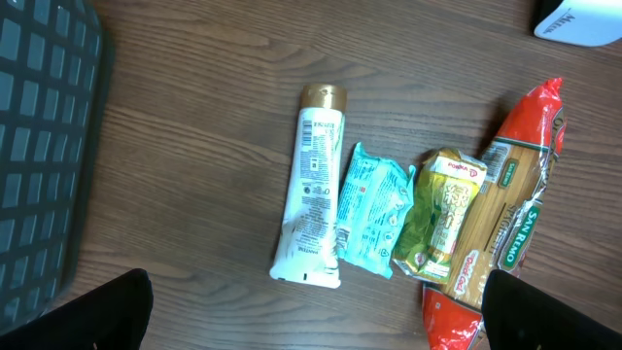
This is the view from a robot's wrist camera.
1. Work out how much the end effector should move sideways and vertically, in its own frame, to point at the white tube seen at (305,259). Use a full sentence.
The alignment correction needed for the white tube seen at (305,259) in the gripper's own frame is 0.7cm to the left and 15.2cm down.
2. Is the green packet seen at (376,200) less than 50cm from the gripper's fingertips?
yes
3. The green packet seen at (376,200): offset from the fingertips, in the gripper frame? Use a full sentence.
Using the gripper's own axes, the move from the fingertips to the green packet seen at (376,200) is 6.9cm to the right, 10.2cm down and 22.3cm forward.
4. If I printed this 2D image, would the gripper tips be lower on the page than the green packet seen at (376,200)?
Yes.
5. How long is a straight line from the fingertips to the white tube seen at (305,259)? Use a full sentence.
From the end effector fingertips to the white tube seen at (305,259) it is 24.2cm.
